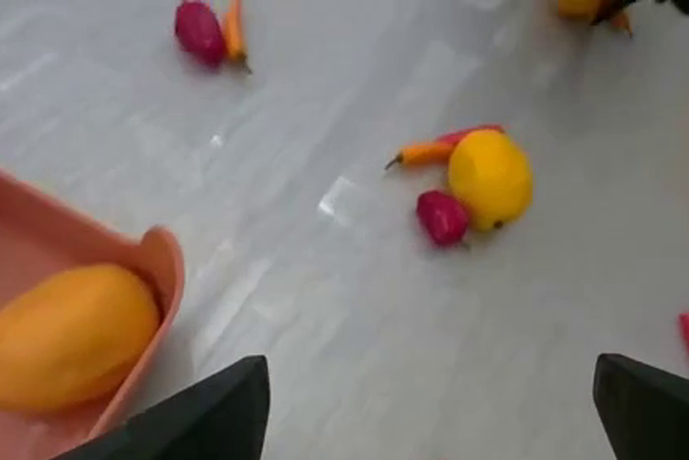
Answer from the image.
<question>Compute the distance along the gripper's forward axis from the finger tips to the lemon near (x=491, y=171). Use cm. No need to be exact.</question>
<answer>Roughly 24 cm.</answer>
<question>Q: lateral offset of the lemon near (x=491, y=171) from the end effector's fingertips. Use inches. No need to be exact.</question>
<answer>Right 2 in.</answer>
